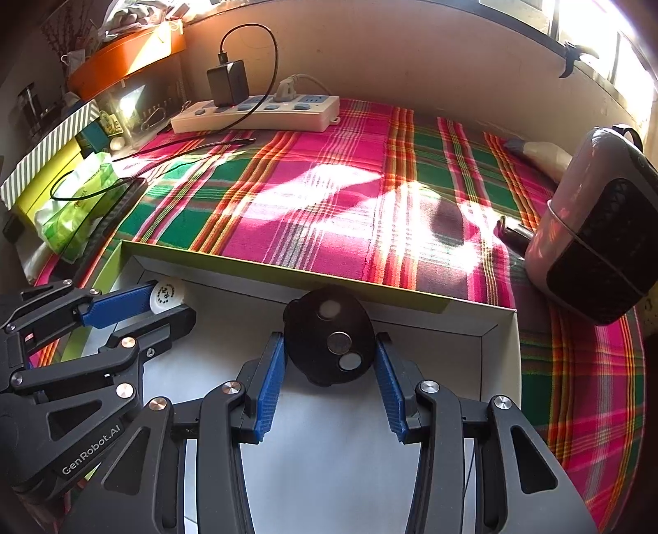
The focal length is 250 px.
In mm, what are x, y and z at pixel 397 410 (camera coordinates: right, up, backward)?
(23, -45, -73)

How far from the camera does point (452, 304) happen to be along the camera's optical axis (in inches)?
4.14

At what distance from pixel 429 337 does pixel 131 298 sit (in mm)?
173

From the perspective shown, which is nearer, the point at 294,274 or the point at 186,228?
the point at 294,274

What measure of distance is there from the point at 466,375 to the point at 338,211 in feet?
0.460

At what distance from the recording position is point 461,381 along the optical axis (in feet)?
0.372

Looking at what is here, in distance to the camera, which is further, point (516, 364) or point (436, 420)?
point (516, 364)

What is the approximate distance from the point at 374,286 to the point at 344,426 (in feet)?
0.226

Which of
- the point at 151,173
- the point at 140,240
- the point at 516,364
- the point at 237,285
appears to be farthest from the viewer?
the point at 151,173

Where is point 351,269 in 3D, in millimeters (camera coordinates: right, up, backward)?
(15, 4, -155)

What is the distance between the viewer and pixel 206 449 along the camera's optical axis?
0.160 ft

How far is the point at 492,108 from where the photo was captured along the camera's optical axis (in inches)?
10.60

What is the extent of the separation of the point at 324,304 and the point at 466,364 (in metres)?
0.085

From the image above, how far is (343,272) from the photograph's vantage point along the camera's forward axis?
154 mm

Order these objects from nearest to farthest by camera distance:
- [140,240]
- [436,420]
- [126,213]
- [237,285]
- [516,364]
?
[436,420], [516,364], [237,285], [140,240], [126,213]

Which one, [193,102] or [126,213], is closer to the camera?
[126,213]

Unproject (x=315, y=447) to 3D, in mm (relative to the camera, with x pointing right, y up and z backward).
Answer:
(-6, -82, -101)

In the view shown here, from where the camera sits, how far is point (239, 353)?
12.6cm

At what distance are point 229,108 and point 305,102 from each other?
0.108 metres

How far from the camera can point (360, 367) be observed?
0.110 meters

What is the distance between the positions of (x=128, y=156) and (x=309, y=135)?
1.026ft

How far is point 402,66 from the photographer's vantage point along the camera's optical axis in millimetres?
276

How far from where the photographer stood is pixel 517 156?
25.2 cm
